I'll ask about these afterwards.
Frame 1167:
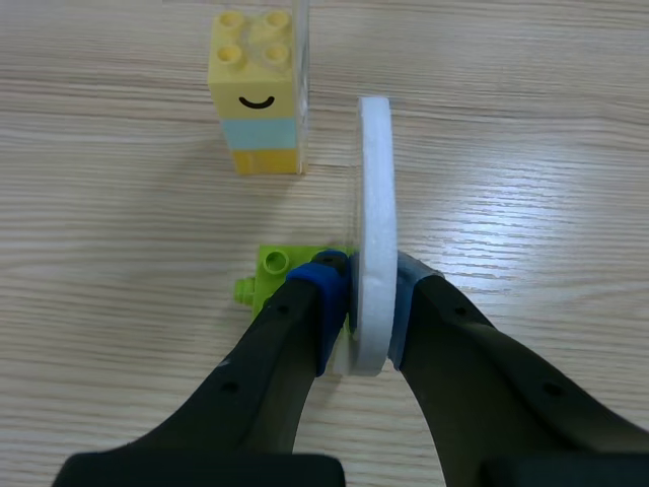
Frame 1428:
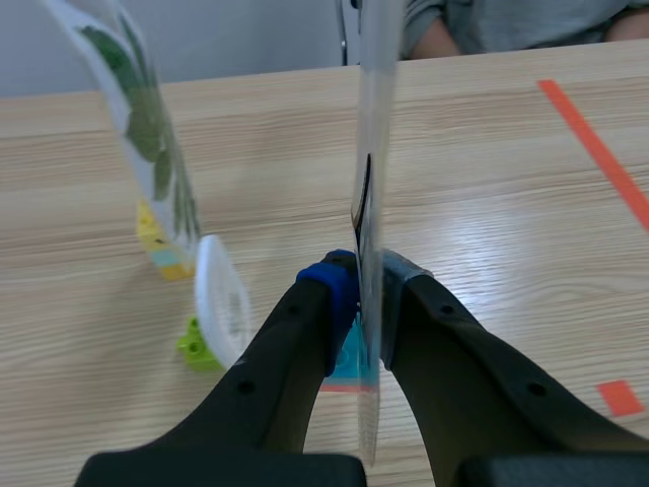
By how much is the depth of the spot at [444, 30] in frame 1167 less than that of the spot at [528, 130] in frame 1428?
16.5cm
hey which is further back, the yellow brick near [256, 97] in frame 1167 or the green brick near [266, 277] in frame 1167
The green brick
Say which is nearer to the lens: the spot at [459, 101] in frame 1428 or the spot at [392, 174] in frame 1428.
The spot at [392, 174] in frame 1428
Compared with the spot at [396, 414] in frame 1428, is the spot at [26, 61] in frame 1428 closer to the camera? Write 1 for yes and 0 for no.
0
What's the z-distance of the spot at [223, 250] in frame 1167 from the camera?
17.8cm
